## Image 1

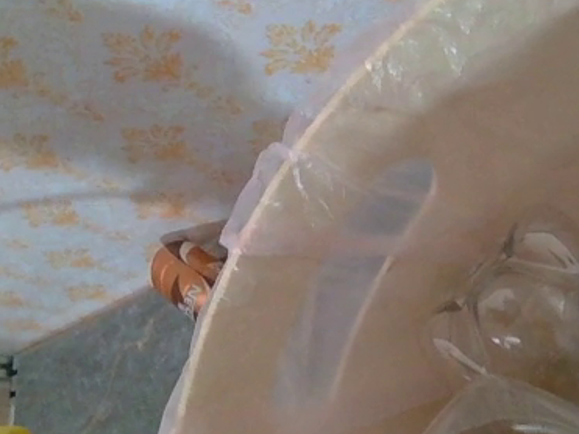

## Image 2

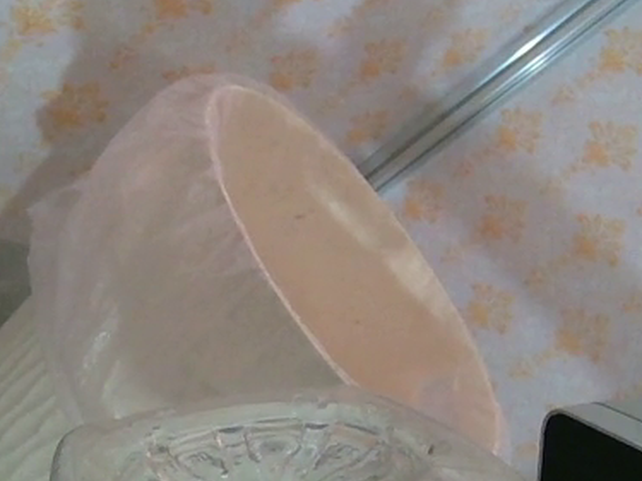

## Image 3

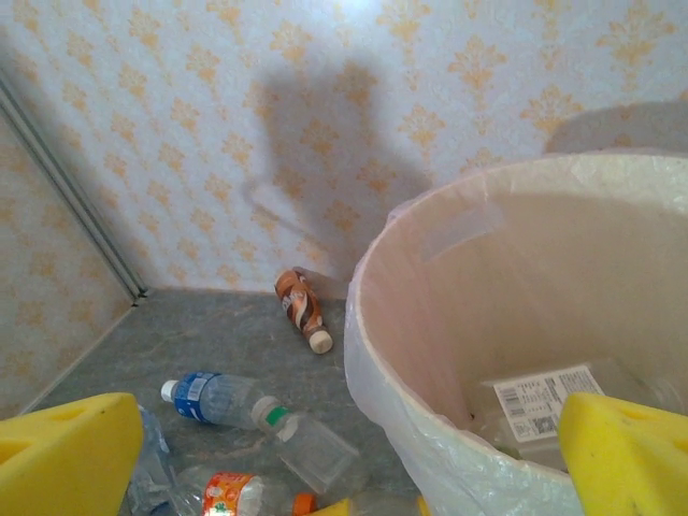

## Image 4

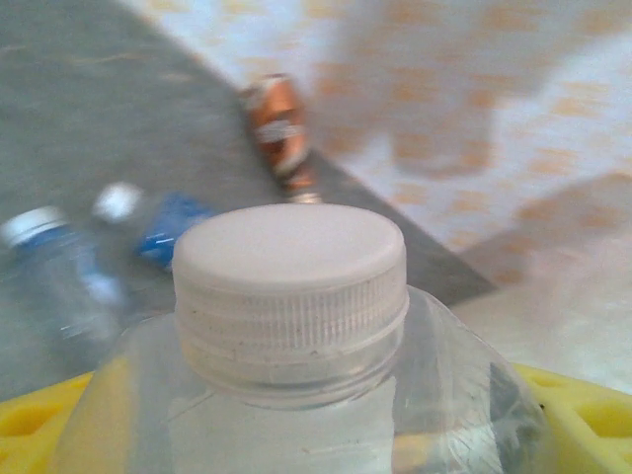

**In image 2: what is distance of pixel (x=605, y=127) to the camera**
It's 68.1 centimeters away.

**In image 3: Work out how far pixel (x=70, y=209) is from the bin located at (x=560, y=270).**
About 89.0 centimeters.

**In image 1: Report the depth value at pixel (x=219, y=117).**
Depth: 43.9 centimeters.

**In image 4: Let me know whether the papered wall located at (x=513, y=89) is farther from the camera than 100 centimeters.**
no

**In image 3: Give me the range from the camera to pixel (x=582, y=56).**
41.0 centimeters or so.

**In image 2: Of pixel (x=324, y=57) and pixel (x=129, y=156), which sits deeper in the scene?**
Probably pixel (x=324, y=57).

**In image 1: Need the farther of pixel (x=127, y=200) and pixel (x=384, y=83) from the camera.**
The more distant is pixel (x=127, y=200).

